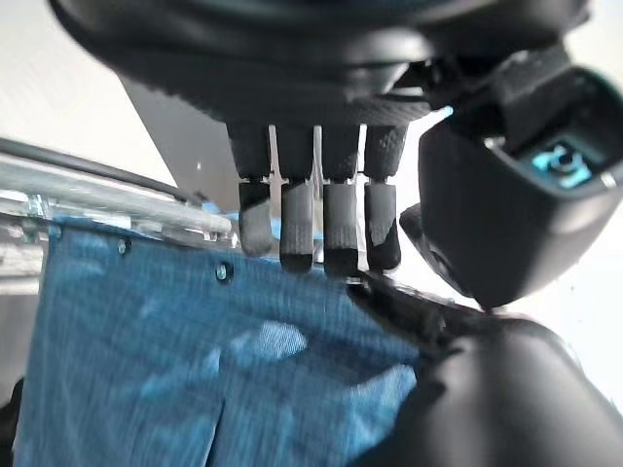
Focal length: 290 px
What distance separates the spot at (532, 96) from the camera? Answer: Depth: 5.0cm.
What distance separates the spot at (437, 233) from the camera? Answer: Depth: 7.1cm.
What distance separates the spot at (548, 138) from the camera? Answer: Depth: 5.1cm.
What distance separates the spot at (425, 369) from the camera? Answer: Depth: 6.9cm.
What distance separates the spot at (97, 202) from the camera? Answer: Depth: 23.8cm.
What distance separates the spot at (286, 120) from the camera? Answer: Depth: 7.2cm.
